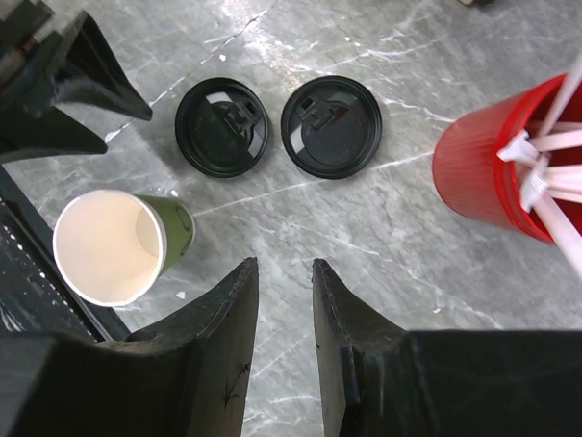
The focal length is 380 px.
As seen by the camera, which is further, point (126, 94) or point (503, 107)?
point (126, 94)

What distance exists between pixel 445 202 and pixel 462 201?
48mm

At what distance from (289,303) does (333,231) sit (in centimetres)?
8.8

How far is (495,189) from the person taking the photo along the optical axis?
0.235m

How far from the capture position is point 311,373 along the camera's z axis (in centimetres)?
39.9

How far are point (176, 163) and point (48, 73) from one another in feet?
0.657

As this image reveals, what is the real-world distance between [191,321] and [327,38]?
0.340 meters

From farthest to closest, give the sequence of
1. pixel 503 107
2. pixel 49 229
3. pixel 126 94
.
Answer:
pixel 49 229
pixel 126 94
pixel 503 107

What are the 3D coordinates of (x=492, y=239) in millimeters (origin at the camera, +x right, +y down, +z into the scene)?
(198, 20, 367)

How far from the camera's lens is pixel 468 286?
37.4 cm

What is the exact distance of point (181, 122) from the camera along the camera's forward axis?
1.194ft

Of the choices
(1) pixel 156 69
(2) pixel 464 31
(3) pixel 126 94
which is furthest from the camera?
(1) pixel 156 69

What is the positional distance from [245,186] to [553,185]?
26.0cm

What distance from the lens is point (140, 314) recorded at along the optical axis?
408 millimetres

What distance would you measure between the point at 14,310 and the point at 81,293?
0.654 ft

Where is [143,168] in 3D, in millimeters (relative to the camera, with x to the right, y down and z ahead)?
(-151, -51, 389)

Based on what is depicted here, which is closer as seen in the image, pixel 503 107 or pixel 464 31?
pixel 503 107

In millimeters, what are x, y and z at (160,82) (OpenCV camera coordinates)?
(-130, -135, 377)

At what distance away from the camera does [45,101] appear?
7.50 inches

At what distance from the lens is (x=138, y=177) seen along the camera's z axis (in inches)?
15.38

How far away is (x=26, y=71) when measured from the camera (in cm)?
17.8

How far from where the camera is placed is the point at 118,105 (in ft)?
0.861

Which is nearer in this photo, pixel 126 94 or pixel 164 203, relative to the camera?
pixel 126 94
